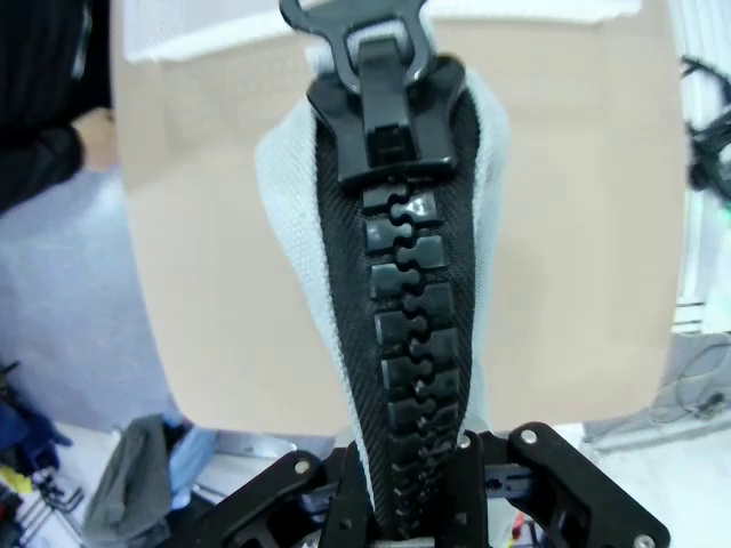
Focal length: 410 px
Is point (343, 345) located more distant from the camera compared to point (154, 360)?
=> no
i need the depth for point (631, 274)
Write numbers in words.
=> thirty-six centimetres
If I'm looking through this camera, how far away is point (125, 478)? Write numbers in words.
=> one hundred eighteen centimetres
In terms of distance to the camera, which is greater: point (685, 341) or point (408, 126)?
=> point (685, 341)
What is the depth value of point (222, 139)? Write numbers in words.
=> thirty-seven centimetres
